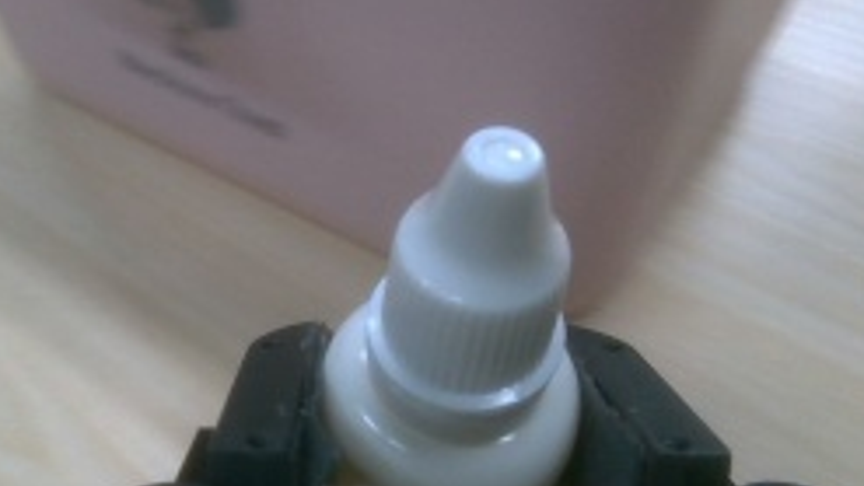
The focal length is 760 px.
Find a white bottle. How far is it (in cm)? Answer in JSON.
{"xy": [449, 372], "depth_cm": 7.3}
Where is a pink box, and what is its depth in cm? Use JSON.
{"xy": [306, 43], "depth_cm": 15.1}
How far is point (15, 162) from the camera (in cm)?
23.4
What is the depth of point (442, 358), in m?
0.07
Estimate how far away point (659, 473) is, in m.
0.07
